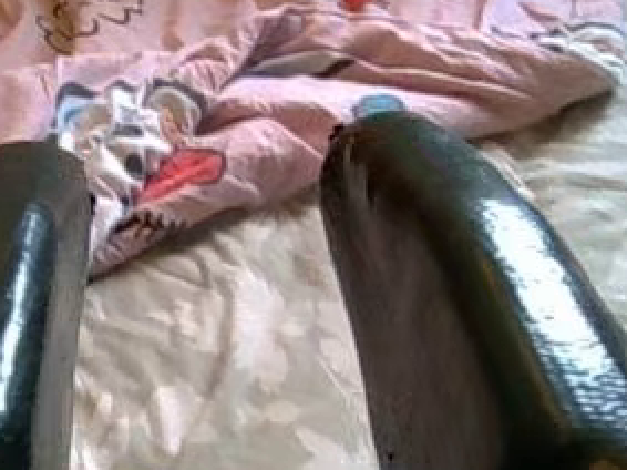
(1) I need to know which is nearer the camera, pixel (100, 191) or pixel (171, 52).
Solution: Pixel (100, 191)
(2) Please tell me the depth of pixel (393, 36) as seen from the camera. (Unit: cm)
Solution: 74.1 centimeters
(3) I'm trying to tell which is farther from the camera, pixel (413, 202) or pixel (182, 415).
Solution: Pixel (182, 415)
(4) camera to pixel (588, 18) distance pls
(Unit: cm)
Solution: 86.3 centimeters
(5) What distance separates pixel (56, 52) from the camera? (Unit: cm)
Solution: 76.5 centimeters
